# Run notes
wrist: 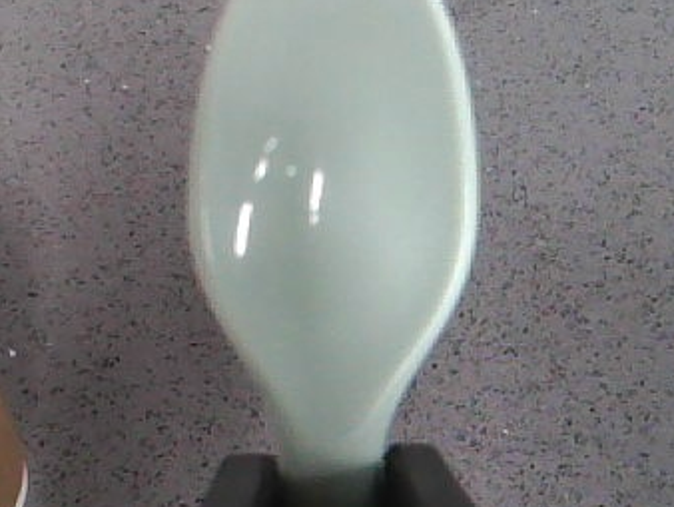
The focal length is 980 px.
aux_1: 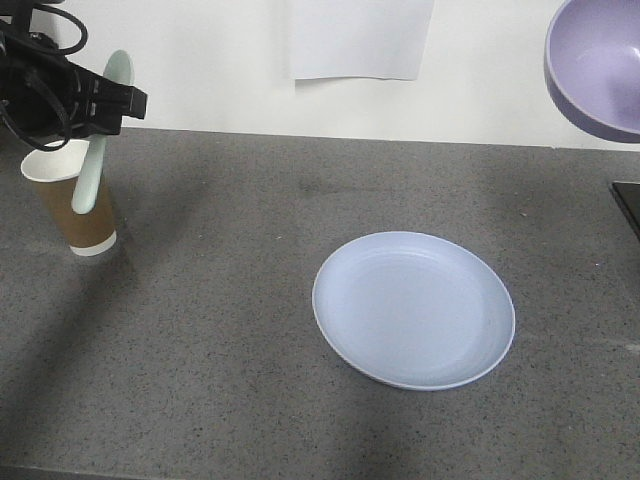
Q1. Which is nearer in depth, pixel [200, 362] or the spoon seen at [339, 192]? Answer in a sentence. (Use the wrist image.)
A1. Pixel [200, 362] and the spoon seen at [339, 192] differ in depth, and the closer of them is the spoon seen at [339, 192].

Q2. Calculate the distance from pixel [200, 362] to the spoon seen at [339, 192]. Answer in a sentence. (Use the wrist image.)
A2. Pixel [200, 362] and the spoon seen at [339, 192] sit about 10.1 inches from each other.

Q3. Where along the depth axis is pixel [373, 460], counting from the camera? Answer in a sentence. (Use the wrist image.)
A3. Seen from the camera, pixel [373, 460] lies at a depth of 4.5 inches.

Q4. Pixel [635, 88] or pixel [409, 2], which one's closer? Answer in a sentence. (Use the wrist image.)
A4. Of the two, pixel [409, 2] and pixel [635, 88], the one nearest the camera is pixel [409, 2].

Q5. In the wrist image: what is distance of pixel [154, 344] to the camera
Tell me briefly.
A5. The z-distance from the camera to pixel [154, 344] is 14.3 inches.

